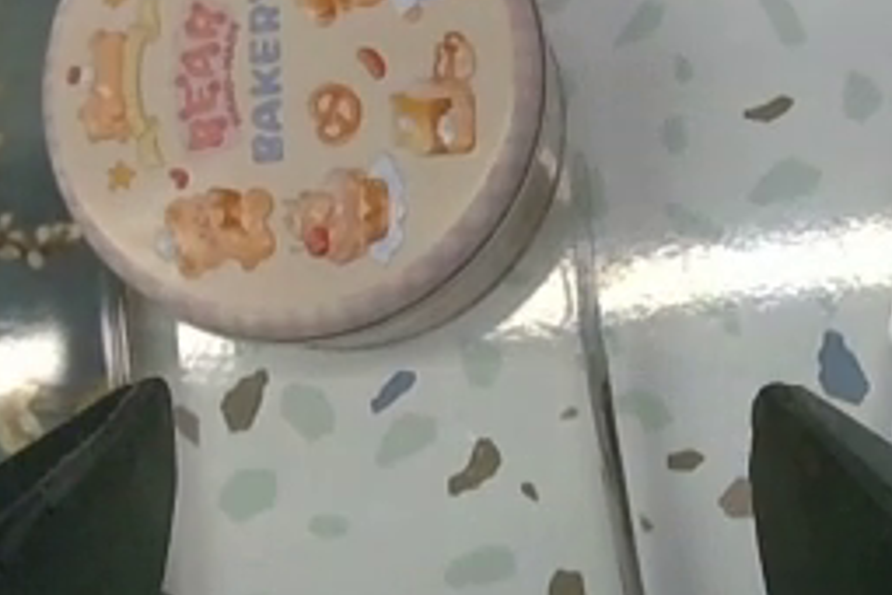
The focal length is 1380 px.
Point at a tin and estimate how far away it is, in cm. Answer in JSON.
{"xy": [302, 82], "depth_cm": 35.0}
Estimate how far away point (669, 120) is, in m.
0.408
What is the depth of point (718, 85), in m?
0.407
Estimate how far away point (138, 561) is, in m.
0.134
